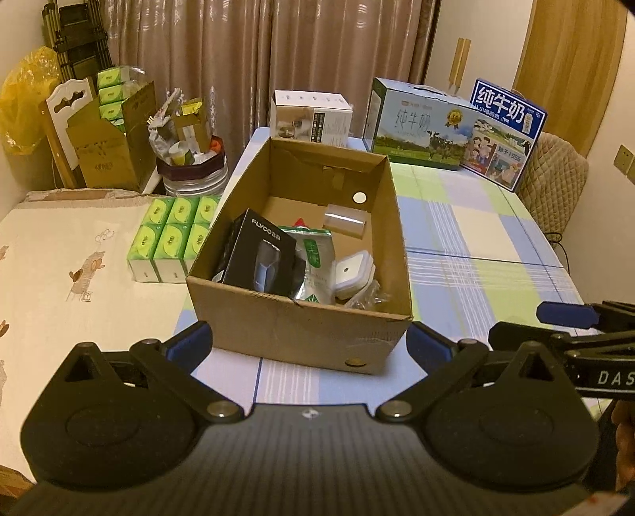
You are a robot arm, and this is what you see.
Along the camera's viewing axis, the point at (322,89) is 57.0 inches out.
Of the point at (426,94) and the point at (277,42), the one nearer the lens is the point at (426,94).
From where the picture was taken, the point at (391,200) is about 15.8 inches away.
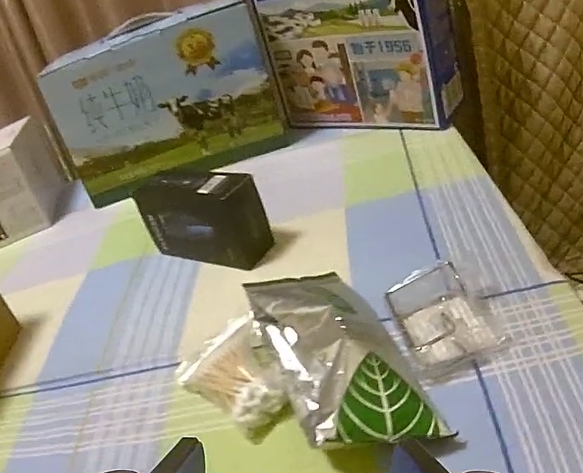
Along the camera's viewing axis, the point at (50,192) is 29.5 inches out.
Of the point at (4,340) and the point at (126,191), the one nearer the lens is the point at (4,340).
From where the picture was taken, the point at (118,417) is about 15.3 inches away.
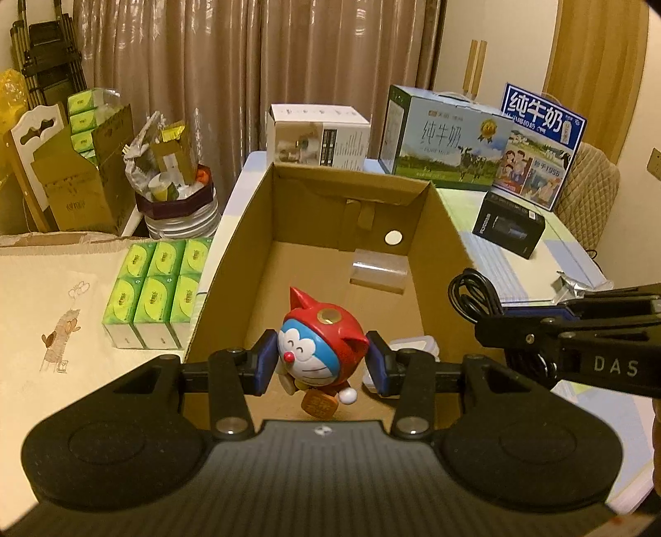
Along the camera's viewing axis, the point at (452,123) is 21.2 inches out.
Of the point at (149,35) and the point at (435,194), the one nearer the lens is the point at (435,194).
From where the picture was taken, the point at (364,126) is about 20.8 inches away.
